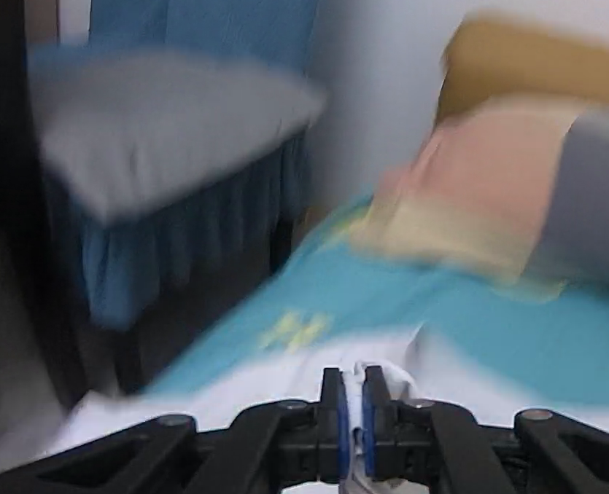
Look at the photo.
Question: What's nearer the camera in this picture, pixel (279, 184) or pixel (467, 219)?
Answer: pixel (467, 219)

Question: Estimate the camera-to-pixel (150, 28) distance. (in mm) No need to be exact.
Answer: 1042 mm

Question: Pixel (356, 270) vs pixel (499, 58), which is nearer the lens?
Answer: pixel (356, 270)

